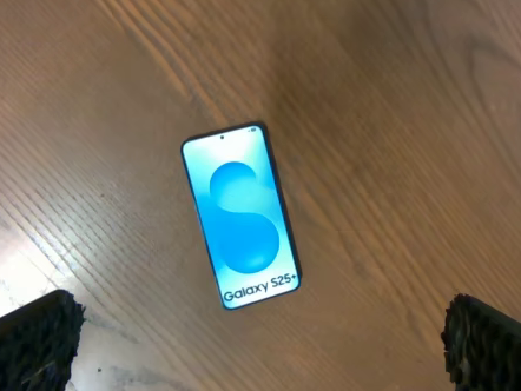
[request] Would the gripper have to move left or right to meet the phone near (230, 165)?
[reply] Left.
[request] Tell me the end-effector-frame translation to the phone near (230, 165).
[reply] 3.1 centimetres left, 6.5 centimetres down, 23.7 centimetres forward.
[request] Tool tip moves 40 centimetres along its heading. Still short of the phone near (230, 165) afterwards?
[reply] No.
